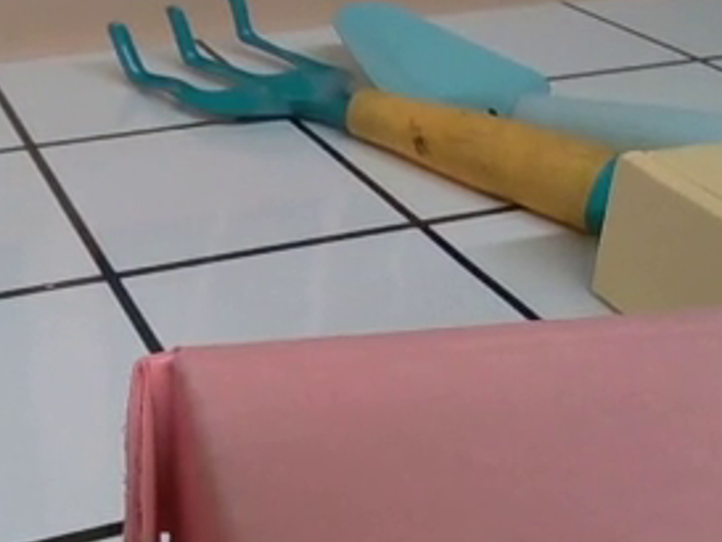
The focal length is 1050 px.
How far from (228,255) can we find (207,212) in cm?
2.9

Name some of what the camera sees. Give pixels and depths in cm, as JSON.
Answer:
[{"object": "pink box", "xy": [599, 493], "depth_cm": 7.3}]

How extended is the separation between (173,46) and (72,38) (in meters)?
0.05

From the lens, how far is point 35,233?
30.9cm

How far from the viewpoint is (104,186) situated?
343mm

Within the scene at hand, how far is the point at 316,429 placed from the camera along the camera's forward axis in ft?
0.25

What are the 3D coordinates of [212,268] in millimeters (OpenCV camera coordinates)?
(-43, -1, 300)

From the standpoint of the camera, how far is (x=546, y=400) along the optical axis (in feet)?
0.27

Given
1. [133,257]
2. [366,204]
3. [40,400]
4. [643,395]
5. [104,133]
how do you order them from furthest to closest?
[104,133], [366,204], [133,257], [40,400], [643,395]

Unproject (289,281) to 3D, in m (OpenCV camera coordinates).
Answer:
(-0.021, 0.003, 0.298)

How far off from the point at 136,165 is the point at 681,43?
0.28 m

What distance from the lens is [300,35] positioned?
498 mm

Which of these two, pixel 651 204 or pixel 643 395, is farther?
pixel 651 204

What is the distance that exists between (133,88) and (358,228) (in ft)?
0.48

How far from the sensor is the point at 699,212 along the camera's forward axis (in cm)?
26.2

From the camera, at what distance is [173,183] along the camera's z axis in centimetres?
34.7

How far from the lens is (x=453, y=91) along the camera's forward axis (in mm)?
413

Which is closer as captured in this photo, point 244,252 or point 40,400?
point 40,400
